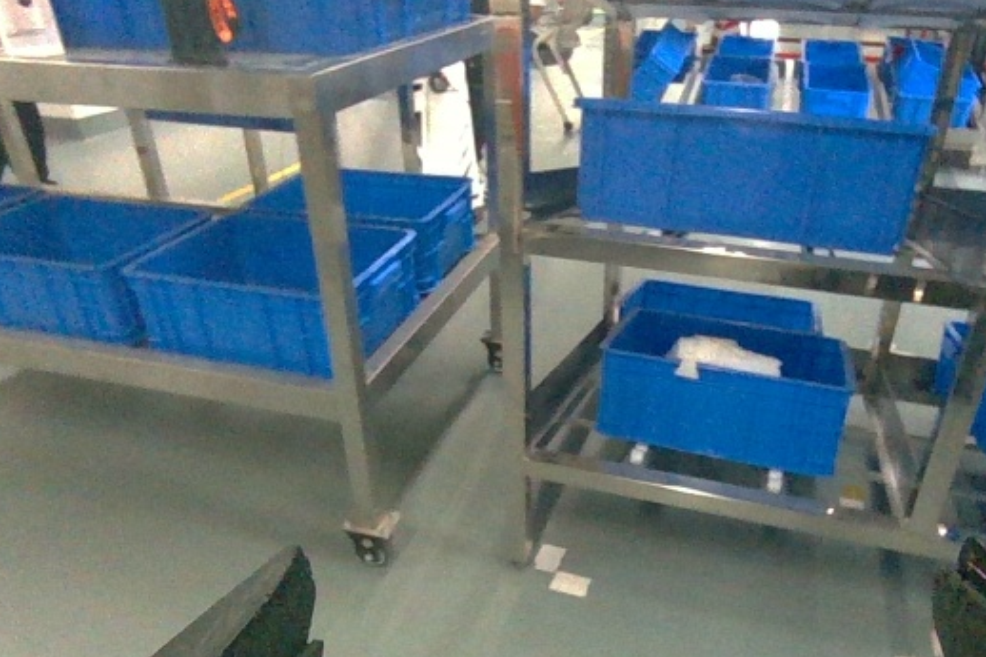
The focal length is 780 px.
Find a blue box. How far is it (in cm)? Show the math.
Location: (788, 178)
Edge pixels: (581, 156), (912, 191)
Span in pixels = √((912 − 581)² + (191 − 156)²) = 333 px
Real span ≈ 45.3 cm
Depth = focal length × real span ÷ span in pixels = 780 × 45.3 ÷ 333 = 106.1 cm
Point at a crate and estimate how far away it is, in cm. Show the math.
Location: (771, 421)
Edge pixels: (602, 368), (846, 411)
Span in pixels = √((846 − 602)² + (411 − 368)²) = 248 px
Real span ≈ 40.8 cm
Depth = focal length × real span ÷ span in pixels = 780 × 40.8 ÷ 248 = 128.3 cm
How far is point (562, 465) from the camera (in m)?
1.324
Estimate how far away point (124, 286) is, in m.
1.380
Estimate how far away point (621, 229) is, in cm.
115.6
